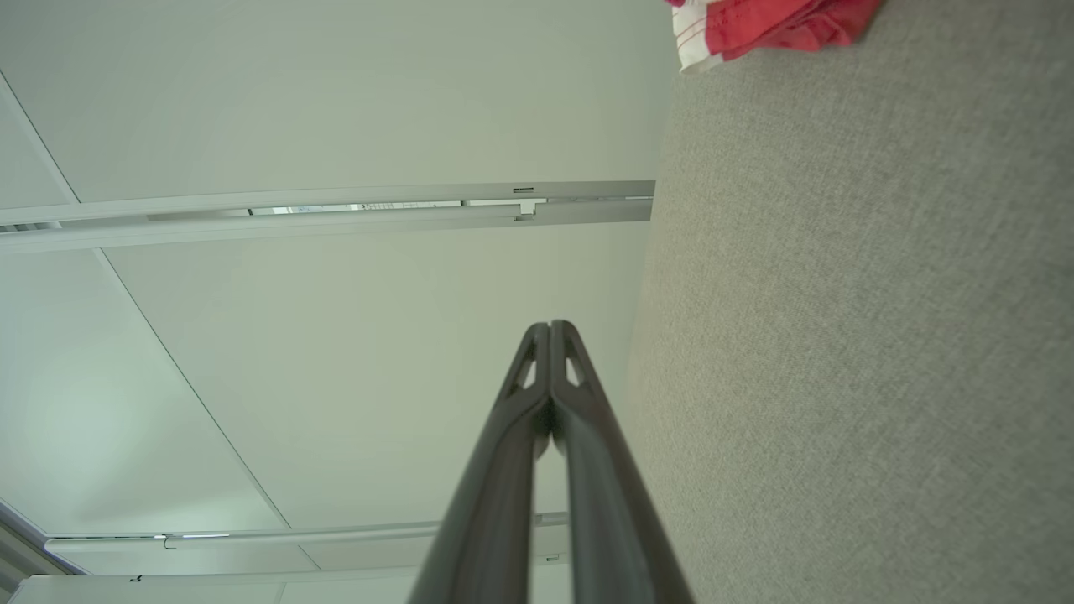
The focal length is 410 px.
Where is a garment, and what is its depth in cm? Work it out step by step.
Pixel: (725, 28)
Endpoints: (676, 36), (857, 36)
Apparent span = 857 - 676 = 181 px
Physical span: about 7.4 cm
Depth = focal length * physical span / apparent span = 410 * 7.4 / 181 = 16.8 cm
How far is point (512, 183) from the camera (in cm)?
69.8
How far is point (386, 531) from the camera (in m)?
1.183
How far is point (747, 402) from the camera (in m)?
0.230
